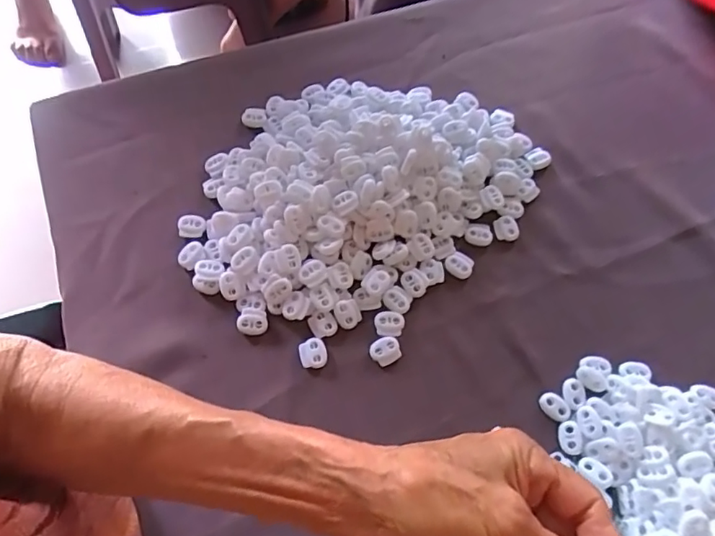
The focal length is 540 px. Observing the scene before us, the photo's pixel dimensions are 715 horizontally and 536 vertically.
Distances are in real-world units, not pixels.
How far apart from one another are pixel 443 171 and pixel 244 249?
17.2cm

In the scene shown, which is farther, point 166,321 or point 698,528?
point 166,321

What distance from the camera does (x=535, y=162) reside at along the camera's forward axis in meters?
0.47

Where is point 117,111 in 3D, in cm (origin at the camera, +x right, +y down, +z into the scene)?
(-20.9, -13.7, 46.9)

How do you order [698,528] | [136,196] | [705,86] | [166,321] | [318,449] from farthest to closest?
[705,86]
[136,196]
[166,321]
[698,528]
[318,449]

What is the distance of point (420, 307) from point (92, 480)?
0.799 feet

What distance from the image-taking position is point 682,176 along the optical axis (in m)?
0.47

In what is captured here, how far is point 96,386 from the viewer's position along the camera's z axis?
27.7 centimetres

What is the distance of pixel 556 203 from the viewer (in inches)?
18.01

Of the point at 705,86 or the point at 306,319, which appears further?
the point at 705,86

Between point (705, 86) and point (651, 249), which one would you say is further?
point (705, 86)

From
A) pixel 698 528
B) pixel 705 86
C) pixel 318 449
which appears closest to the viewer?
pixel 318 449

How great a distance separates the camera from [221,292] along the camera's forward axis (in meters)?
0.41

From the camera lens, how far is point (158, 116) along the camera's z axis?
477 mm

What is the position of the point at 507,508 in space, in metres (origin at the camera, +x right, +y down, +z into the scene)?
(0.062, 0.099, 0.221)

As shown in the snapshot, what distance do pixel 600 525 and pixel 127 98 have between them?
47.6 centimetres

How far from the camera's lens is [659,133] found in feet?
1.59

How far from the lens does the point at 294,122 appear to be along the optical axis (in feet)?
1.52

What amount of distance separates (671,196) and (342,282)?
0.968ft

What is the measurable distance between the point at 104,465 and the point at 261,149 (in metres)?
0.27

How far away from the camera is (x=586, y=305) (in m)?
0.42

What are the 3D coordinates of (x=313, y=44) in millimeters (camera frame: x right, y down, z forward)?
(-41, -210, 504)

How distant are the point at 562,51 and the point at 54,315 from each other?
1.684 ft
